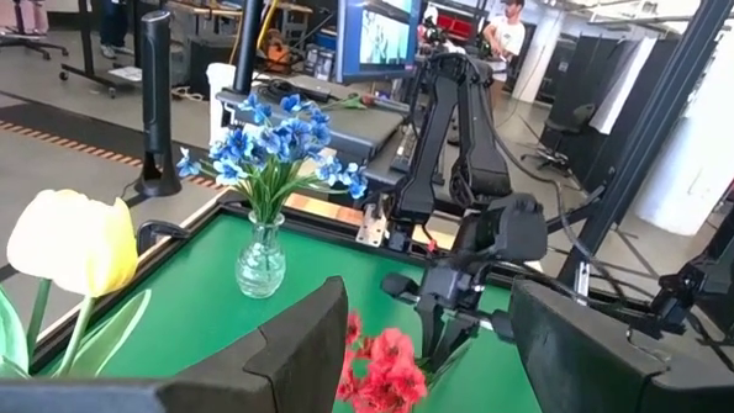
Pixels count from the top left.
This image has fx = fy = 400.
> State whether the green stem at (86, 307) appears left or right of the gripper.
left
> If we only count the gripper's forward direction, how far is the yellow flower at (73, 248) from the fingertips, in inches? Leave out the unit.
2.9
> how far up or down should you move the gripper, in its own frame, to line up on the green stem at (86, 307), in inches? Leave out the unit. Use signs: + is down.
1.9
